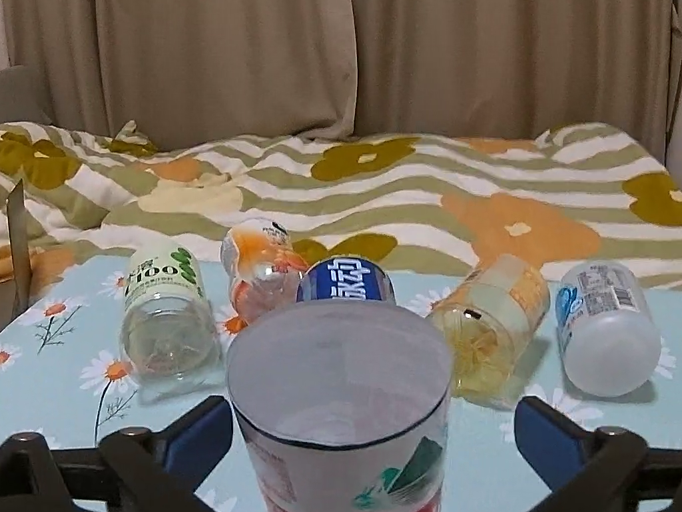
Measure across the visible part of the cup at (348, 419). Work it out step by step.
True span ~ 4.8 cm
Opposite edges: (236, 417), (447, 422)
Apparent span = sqrt((447 - 236)**2 + (422 - 417)**2) = 211 px
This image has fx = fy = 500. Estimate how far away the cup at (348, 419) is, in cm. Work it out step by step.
Depth = focal length * true span / apparent span = 500 * 4.8 / 211 = 11.4 cm
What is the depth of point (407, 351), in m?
0.117
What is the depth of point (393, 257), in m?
0.722
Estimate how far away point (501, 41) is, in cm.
129.4
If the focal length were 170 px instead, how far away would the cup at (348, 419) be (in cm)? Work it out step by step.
Depth = focal length * true span / apparent span = 170 * 4.8 / 211 = 3.9 cm
